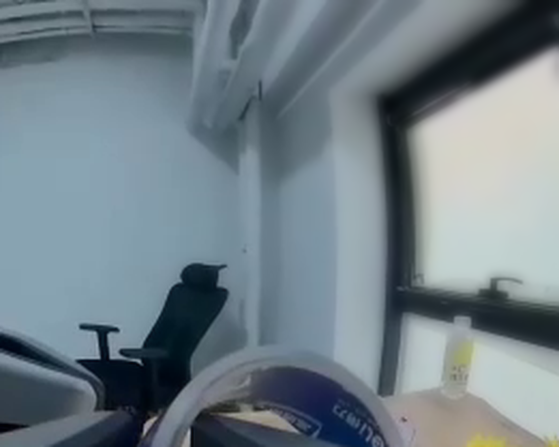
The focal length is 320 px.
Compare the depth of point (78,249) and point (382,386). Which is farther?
point (78,249)

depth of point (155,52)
2.32 m

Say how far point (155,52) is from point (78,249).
1.69 m

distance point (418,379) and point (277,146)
1.51 m

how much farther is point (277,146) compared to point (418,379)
0.77 m

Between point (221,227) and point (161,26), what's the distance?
1.55 m

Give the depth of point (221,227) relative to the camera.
2.39 m

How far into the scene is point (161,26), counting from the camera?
2.06 m

